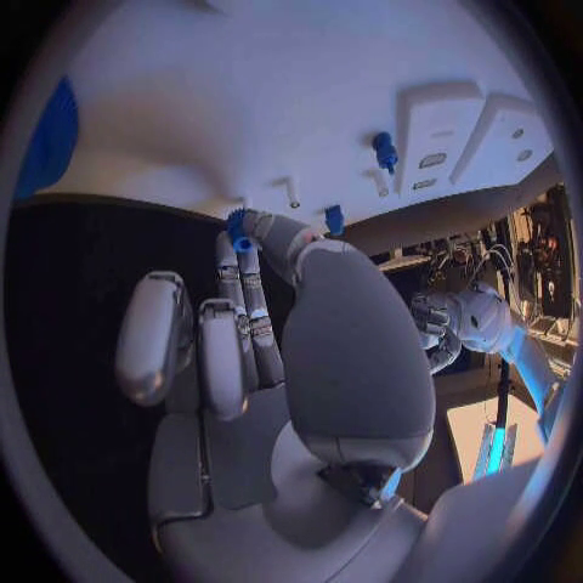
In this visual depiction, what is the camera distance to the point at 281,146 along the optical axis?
0.084m

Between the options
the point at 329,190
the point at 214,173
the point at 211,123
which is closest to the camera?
the point at 211,123

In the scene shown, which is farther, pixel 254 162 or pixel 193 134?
pixel 254 162

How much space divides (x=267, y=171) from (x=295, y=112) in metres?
0.044

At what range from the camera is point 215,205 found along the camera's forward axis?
4.98 inches

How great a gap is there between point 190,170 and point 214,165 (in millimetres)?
16

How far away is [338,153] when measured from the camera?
96mm

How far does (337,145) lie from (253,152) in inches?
2.12

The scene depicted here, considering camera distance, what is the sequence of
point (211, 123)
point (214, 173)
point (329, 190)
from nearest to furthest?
point (211, 123) → point (214, 173) → point (329, 190)

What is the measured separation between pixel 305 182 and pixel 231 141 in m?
0.069

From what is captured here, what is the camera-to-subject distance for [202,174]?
0.293 ft

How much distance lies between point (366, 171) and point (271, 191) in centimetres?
8.2

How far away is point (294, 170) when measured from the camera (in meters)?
0.108

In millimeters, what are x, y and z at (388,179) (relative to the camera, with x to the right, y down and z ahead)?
(95, -84, 124)

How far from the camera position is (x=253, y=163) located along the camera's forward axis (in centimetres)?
9.3

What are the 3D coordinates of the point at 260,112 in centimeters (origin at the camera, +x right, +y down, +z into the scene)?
(-1.3, -6.9, 6.1)

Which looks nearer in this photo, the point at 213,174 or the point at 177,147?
the point at 177,147

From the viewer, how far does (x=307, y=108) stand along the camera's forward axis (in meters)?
0.062

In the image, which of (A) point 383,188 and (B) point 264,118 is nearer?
(B) point 264,118

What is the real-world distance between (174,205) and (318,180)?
12.0 centimetres

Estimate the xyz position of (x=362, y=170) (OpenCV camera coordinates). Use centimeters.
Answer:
(6.3, -8.1, 11.5)

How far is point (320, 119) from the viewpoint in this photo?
0.227ft

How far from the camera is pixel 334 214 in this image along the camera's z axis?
17.4 centimetres
